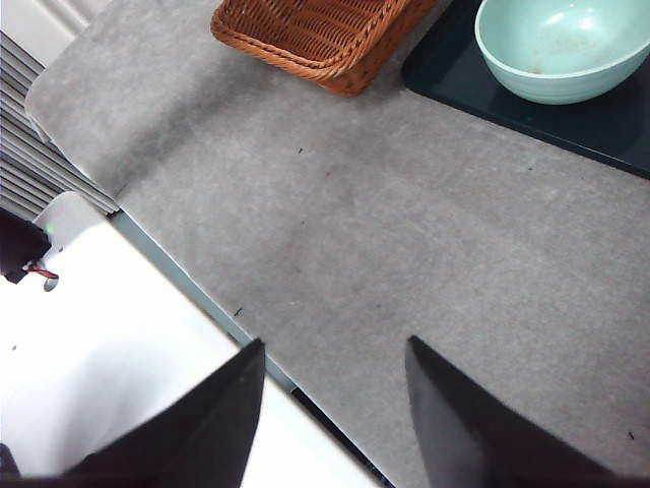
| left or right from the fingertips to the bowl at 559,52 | right |
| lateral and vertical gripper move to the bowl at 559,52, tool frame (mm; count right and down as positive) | (176, -81) |
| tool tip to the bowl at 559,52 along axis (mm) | 284 |
